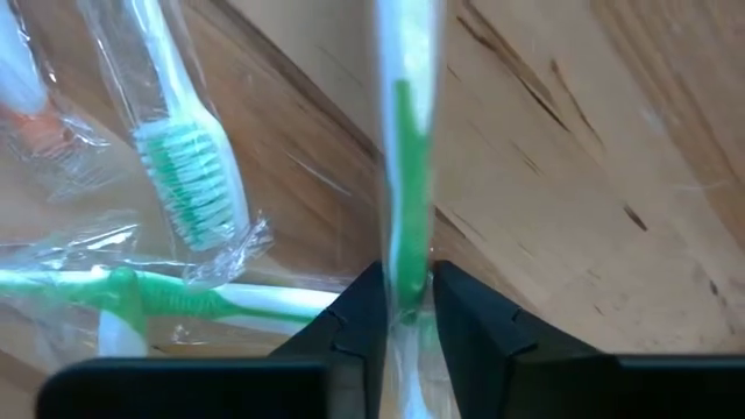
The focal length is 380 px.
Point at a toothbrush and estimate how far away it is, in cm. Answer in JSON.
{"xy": [182, 144], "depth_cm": 7.6}
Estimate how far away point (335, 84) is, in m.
0.081
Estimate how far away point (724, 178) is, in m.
0.089
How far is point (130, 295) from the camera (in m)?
0.096
